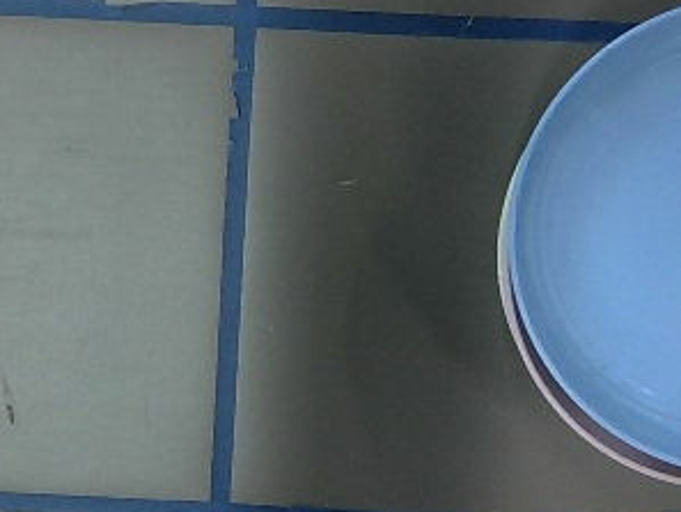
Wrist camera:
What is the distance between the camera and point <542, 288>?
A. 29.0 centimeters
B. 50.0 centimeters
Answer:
B
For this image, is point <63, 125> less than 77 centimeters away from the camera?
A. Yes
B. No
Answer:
A
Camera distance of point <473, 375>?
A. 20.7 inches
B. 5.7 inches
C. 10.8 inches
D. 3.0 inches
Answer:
A
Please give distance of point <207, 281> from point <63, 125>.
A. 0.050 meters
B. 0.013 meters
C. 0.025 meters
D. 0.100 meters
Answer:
D
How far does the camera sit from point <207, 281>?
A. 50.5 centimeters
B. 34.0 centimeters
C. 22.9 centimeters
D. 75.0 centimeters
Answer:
A
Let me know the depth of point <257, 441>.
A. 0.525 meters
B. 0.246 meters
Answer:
A
